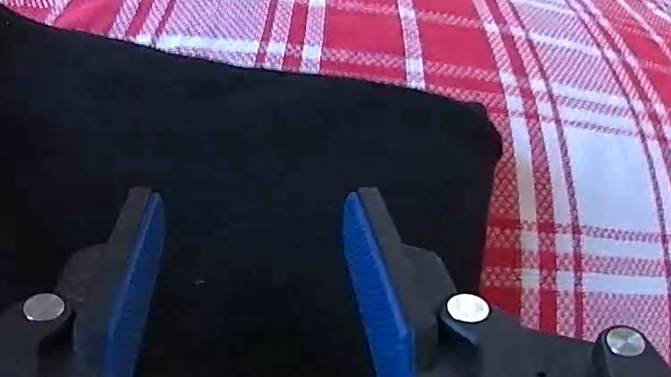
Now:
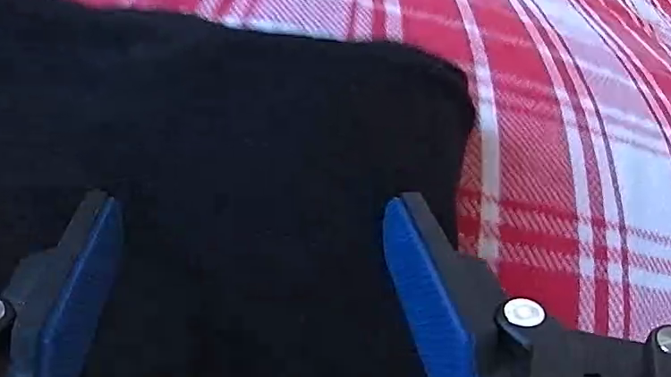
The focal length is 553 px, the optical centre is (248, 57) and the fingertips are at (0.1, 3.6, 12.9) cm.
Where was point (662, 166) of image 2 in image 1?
[628, 148]
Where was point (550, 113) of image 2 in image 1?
[495, 102]
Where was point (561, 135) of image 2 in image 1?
[504, 128]
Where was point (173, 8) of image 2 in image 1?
[86, 31]
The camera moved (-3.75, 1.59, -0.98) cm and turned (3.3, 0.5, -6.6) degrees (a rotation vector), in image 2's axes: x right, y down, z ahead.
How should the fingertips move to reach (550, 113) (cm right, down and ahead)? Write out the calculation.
Same point in image 1: (495, 102)
Lens distortion: too large to triangulate
Estimated depth ≈ 20.6 cm
Right of the camera ≈ 12.7 cm
Down from the camera ≈ 2.3 cm
From the fingertips = (right, down, depth) − fingertips = (12.7, 2.3, 20.6) − (0.1, 3.6, 12.9) = (12.6, -1.3, 7.7) cm
Between the fingers? no
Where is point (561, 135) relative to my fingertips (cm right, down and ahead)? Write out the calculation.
Same point in image 1: (504, 128)
Lens distortion: too large to triangulate
Estimated depth ≈ 19.6 cm
Right of the camera ≈ 12.6 cm
Down from the camera ≈ 3.2 cm
From the fingertips = (right, down, depth) − fingertips = (12.6, 3.2, 19.6) − (0.1, 3.6, 12.9) = (12.5, -0.4, 6.7) cm
Between the fingers? no
